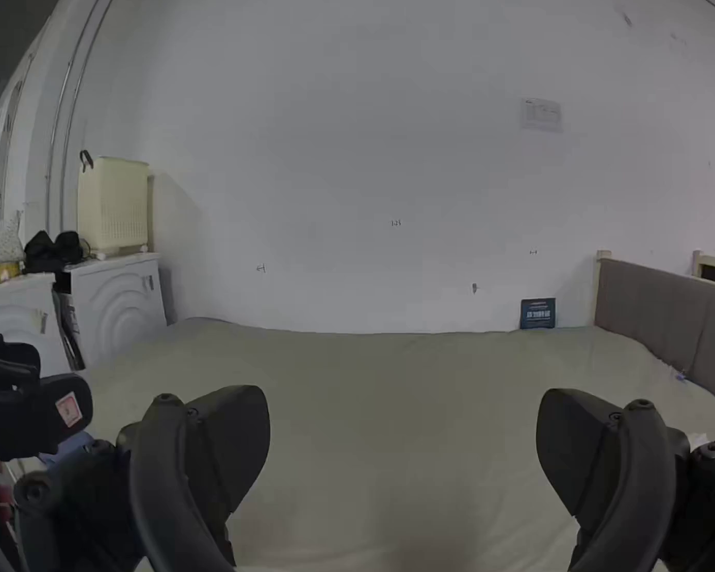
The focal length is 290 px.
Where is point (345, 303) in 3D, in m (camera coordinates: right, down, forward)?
(-0.055, 0.077, 1.317)

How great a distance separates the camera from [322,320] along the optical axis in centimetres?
135.4

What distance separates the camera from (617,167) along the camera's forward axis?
3.099 feet

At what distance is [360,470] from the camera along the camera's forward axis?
1.645 feet

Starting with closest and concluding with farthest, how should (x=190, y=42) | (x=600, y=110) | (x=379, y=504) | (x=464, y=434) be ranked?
(x=379, y=504)
(x=464, y=434)
(x=600, y=110)
(x=190, y=42)

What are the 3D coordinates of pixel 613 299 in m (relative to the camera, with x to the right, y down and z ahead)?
(1.023, 0.087, 0.881)

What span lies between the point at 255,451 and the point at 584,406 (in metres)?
0.11

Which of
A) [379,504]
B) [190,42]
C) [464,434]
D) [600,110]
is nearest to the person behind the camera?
[379,504]

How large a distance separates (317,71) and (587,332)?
5.508 ft

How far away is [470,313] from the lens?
122.7 centimetres

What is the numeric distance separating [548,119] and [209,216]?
171.0 cm

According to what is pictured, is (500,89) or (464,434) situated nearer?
(464,434)

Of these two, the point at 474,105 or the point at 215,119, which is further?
the point at 215,119

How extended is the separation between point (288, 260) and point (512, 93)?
1286 mm

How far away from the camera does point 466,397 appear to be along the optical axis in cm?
70.8

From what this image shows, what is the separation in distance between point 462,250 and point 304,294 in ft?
2.41

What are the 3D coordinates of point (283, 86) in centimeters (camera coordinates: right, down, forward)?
(-39.2, -92.9, 116.5)

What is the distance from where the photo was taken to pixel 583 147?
38.14 inches

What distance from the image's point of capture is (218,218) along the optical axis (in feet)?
4.47

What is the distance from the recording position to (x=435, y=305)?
124.6cm

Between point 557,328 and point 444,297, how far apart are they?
0.54 meters

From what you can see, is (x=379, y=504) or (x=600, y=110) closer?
(x=379, y=504)

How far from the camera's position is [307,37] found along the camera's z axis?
3.571 ft
